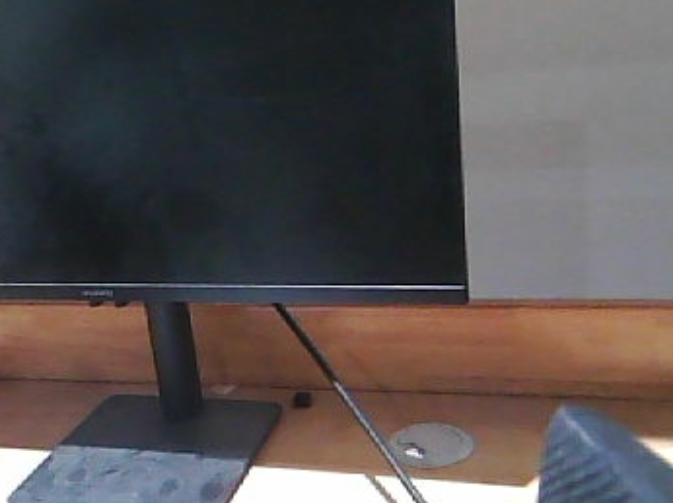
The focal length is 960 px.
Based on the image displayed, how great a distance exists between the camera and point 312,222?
0.650m

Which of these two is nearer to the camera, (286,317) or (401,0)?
(401,0)

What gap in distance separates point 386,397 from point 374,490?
0.495ft

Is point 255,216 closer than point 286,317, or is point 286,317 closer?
point 255,216

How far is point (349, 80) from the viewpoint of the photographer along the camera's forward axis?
0.617 metres

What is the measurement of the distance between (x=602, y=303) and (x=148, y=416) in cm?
40.3

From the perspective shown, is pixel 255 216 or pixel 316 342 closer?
pixel 255 216

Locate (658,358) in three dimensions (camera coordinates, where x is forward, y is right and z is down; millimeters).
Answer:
(824, 264, 88)

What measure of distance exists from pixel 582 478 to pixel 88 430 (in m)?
0.788

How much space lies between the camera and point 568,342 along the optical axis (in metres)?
0.836

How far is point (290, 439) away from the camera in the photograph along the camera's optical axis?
81.3 cm

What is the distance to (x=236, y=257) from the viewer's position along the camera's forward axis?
670mm

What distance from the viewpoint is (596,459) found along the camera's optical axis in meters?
0.109

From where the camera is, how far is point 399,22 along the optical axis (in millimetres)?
601

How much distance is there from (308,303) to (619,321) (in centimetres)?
29.7

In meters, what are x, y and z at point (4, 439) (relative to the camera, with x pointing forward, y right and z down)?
(0.851, -0.301, 0.172)

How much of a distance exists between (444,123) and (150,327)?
346mm

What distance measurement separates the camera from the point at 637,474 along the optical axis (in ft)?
0.332

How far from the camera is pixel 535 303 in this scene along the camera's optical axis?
0.824 m

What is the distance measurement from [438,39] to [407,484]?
301 millimetres

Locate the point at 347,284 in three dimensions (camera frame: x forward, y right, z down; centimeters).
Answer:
(65.5, 0.7, 2.2)
